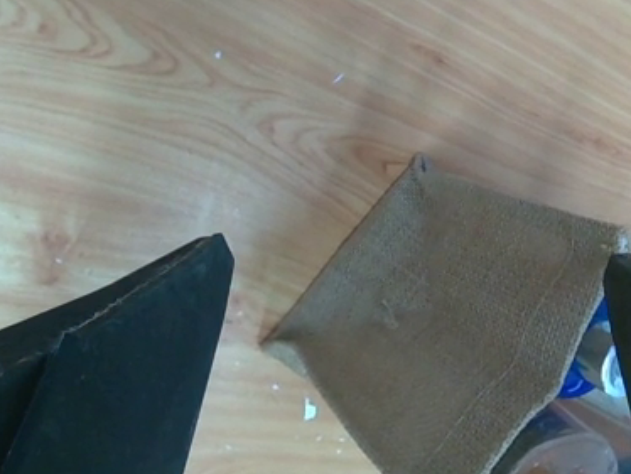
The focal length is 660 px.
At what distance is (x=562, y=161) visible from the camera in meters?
0.422

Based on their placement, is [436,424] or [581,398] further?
[581,398]

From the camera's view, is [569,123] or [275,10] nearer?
[275,10]

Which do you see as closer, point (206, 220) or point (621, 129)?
point (206, 220)

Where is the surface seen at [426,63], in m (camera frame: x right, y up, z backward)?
(0.062, 0.099, -0.364)

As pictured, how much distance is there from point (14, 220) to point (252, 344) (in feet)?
0.435

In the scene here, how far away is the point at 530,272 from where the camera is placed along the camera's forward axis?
0.278 meters

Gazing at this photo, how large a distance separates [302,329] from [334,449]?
9.4 centimetres

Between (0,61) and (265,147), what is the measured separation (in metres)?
0.121

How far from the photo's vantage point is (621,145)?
1.442ft

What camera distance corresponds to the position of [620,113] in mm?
432

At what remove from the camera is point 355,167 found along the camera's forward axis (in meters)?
0.365

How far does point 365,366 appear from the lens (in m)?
0.318

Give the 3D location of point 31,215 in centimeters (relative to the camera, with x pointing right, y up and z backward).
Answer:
(-12.4, 1.1, -31.2)

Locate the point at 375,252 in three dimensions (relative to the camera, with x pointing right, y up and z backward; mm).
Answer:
(33, -8, -360)

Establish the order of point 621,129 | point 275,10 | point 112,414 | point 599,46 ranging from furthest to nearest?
1. point 621,129
2. point 599,46
3. point 275,10
4. point 112,414

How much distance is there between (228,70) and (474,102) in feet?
0.489

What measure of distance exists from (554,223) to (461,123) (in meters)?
0.126

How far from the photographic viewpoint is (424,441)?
26.6 centimetres

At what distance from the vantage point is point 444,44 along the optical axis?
0.365 m

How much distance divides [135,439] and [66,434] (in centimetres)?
2.2

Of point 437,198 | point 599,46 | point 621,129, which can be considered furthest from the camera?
point 621,129

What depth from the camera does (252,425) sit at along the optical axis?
38.5 cm
